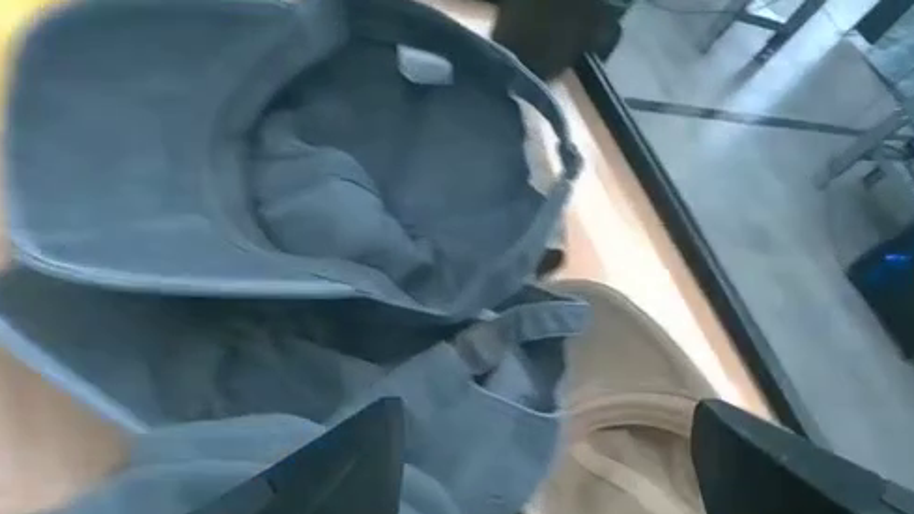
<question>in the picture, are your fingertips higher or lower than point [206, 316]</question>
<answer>lower</answer>
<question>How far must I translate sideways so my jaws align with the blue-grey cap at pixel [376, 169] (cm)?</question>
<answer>8.0 centimetres to the left</answer>
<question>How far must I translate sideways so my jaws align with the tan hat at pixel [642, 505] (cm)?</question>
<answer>8.2 centimetres to the right</answer>
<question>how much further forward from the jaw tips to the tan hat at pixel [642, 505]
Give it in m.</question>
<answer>around 0.205 metres</answer>
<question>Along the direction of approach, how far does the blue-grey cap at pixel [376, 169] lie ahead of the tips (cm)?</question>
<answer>around 30.0 centimetres</answer>
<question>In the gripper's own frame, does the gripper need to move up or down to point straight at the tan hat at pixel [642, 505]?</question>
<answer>down</answer>
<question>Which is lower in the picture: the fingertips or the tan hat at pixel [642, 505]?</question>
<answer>the tan hat at pixel [642, 505]</answer>
